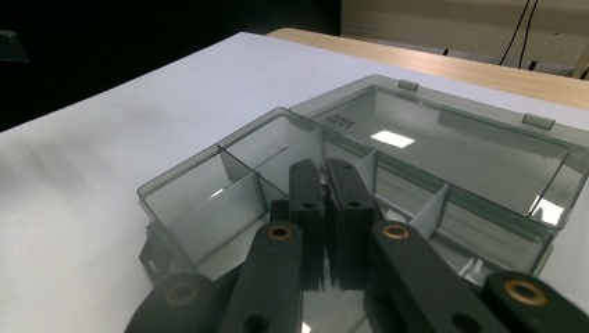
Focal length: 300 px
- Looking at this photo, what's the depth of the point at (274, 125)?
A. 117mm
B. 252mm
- B.
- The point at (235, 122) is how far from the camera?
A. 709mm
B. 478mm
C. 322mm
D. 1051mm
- C.
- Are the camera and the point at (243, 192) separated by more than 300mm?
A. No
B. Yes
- A.
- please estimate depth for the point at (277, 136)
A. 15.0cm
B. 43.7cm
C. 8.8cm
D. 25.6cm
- D.
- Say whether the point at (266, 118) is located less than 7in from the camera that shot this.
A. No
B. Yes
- A.
